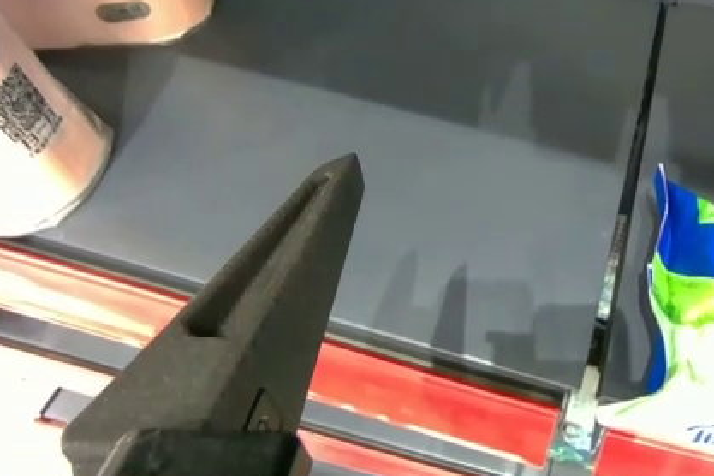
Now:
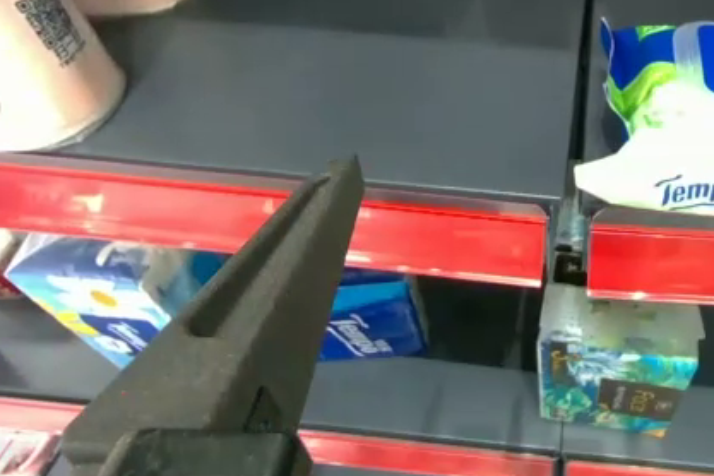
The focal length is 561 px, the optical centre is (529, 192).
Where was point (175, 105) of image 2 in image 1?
[169, 181]
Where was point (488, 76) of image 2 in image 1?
[520, 192]
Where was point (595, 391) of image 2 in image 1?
hidden
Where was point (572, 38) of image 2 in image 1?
[621, 149]
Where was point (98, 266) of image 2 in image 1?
hidden
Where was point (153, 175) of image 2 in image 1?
[136, 276]
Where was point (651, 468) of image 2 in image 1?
out of view
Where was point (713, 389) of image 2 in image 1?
hidden
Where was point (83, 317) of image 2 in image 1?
hidden
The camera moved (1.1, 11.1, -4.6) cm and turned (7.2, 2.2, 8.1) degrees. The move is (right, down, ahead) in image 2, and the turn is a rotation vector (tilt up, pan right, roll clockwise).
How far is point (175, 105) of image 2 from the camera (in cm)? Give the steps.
Match in image 1: (169, 181)
Lens distortion: small
Corrected for the turn = (169, 181) rotated by (-7.2, -2.2, -8.1) degrees = (141, 307)
Disparity in y = 307 − 105 = 202 px
Pixels from centre = 307 − 192 = 115 px
Depth = (focal length × move down − pixels from centre × move ahead) / disparity = (561 × 11.1 − 115 × (-4.6)) / 202 = (6227.1 − (-529)) / 202 = 6756.1 / 202 = 33.4 cm
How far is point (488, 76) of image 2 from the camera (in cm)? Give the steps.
Match in image 1: (520, 192)
Lens distortion: small
Corrected for the turn = (520, 192) rotated by (-7.2, -2.2, -8.1) degrees = (503, 266)
Disparity in y = 266 − 76 = 190 px
Pixels from centre = 266 − 192 = 74 px
Depth = (focal length × move down − pixels from centre × move ahead) / disparity = (561 × 11.1 − 74 × (-4.6)) / 190 = (6227.1 − (-340.4)) / 190 = 6567.5 / 190 = 34.6 cm
